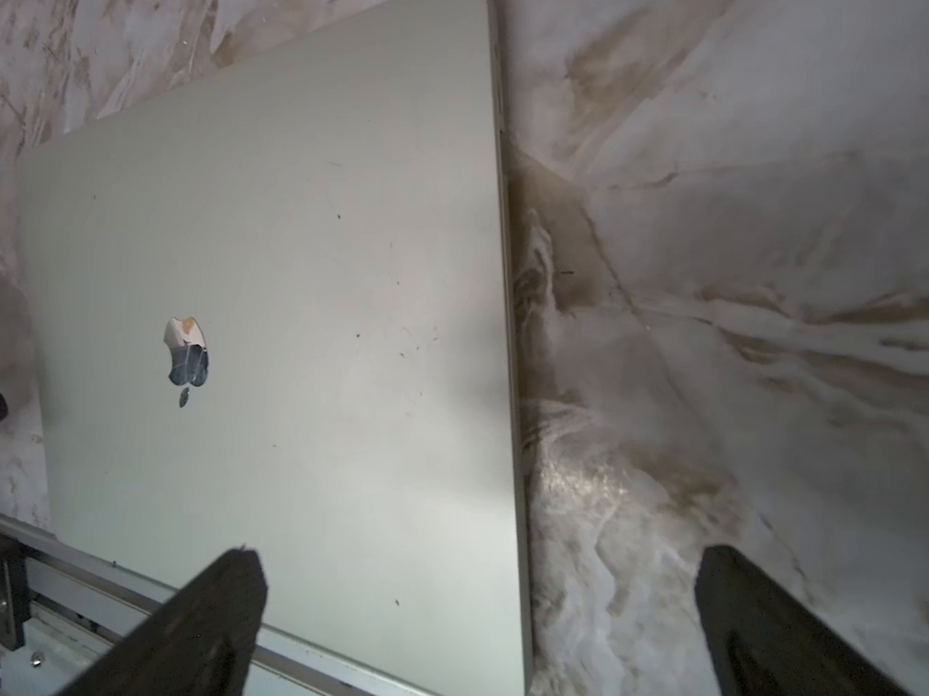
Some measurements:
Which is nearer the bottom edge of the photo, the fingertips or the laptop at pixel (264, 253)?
the fingertips
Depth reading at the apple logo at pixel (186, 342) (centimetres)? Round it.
22
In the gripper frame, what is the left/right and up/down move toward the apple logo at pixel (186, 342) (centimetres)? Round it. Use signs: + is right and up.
-14, -2
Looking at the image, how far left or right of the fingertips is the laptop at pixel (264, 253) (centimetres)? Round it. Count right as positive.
-9
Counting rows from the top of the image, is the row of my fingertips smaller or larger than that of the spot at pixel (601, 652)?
smaller
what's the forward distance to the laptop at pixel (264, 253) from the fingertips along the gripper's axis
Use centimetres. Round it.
11
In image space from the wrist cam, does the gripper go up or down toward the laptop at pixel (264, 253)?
up
